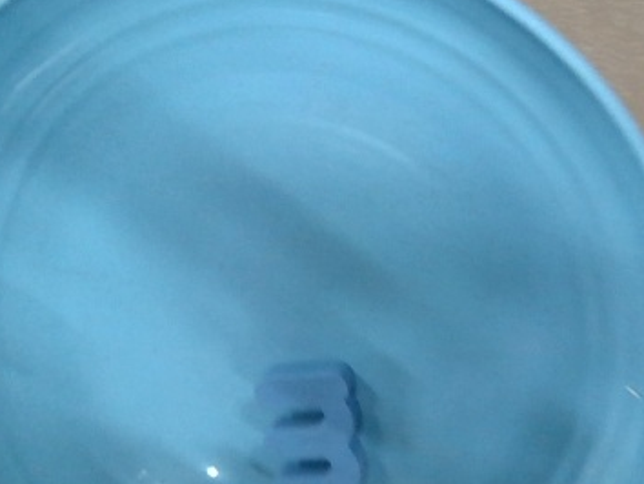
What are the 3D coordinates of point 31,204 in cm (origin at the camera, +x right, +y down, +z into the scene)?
(-7.0, -0.9, 17.9)

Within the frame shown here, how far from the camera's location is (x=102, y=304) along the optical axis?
184 millimetres

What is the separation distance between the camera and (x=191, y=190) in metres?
0.173

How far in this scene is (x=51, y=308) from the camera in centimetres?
18.6

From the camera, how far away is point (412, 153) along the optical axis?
0.160 m

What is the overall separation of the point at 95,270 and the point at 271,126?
5.9 centimetres

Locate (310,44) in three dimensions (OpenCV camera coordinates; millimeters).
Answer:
(-2, -43, 157)

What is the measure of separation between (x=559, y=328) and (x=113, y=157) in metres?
0.113

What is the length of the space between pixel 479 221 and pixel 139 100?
83mm

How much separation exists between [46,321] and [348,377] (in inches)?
3.13

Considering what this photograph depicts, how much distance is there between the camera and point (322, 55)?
0.514 feet

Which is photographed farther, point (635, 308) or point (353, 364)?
point (353, 364)

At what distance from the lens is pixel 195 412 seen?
185mm

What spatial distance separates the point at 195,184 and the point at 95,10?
43 millimetres

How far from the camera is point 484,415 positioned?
168 mm

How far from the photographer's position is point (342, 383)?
17.0 cm

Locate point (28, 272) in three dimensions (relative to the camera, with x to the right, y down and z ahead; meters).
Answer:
(-0.074, 0.008, 0.184)

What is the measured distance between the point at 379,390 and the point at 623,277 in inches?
2.53

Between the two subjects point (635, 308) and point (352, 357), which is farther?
point (352, 357)

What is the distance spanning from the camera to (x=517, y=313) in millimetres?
161
